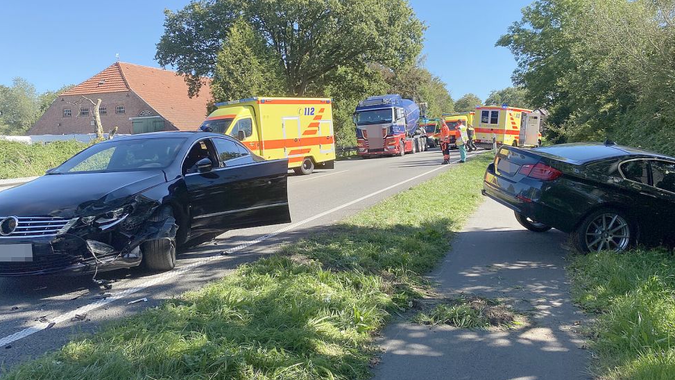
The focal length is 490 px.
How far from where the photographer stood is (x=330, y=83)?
35.9 meters

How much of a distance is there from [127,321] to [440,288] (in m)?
3.08

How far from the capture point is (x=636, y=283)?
16.0ft

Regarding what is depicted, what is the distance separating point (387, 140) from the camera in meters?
29.9

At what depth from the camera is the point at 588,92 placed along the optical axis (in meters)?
24.0

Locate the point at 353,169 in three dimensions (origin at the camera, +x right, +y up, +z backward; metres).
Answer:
(0.67, 0.85, -20.80)

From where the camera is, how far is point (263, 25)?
31271 mm

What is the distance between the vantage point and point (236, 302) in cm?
414

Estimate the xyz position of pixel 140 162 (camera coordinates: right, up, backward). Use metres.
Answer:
(-2.45, 0.35, -6.15)

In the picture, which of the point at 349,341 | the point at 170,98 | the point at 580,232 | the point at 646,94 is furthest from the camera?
the point at 170,98

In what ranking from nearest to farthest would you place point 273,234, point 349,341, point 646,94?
point 349,341
point 273,234
point 646,94

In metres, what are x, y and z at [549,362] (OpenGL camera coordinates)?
(1.56, -1.27, -3.64)

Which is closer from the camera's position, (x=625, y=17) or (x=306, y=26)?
(x=625, y=17)

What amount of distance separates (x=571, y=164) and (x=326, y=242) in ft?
10.9

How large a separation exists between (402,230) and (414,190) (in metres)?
4.56

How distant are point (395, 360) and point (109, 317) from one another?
244 centimetres

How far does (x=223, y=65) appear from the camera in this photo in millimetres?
26491

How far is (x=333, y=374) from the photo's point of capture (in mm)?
3267

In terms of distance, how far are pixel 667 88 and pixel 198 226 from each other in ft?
49.4

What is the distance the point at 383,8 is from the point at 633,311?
2912cm

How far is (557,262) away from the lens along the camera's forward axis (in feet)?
20.8

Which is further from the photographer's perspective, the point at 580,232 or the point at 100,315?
the point at 580,232

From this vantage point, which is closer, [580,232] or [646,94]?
[580,232]
